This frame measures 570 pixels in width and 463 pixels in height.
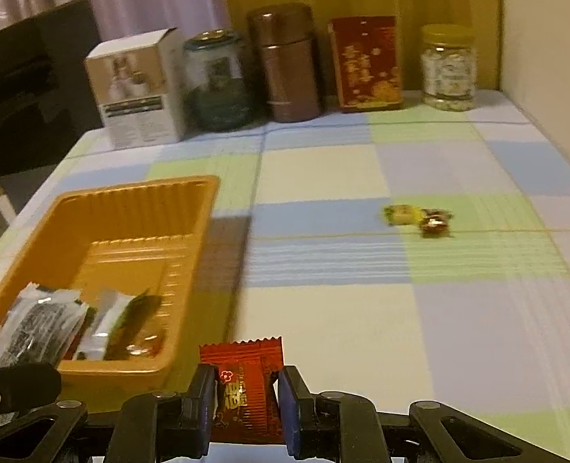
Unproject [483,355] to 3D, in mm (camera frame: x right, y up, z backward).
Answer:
(166, -97, -322)

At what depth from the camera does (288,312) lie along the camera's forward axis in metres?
0.391

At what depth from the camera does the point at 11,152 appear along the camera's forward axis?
955 millimetres

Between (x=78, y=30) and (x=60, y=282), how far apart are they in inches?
30.90

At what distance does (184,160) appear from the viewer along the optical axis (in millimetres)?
672

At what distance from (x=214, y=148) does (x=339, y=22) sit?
0.944ft

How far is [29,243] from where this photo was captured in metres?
0.422

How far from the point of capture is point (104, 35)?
59.04 inches

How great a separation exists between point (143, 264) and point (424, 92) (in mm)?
559

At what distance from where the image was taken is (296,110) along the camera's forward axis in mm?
717

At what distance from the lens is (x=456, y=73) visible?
0.658 metres

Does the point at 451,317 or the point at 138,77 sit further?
the point at 138,77

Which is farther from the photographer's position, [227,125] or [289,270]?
[227,125]

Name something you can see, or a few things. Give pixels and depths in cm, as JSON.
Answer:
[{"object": "red candy", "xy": [246, 396], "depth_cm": 13.3}]

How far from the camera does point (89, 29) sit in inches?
38.47

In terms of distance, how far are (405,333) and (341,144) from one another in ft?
1.185

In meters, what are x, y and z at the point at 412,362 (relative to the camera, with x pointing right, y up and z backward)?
(0.104, -0.103, -0.329)

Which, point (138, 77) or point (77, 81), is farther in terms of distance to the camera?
point (77, 81)
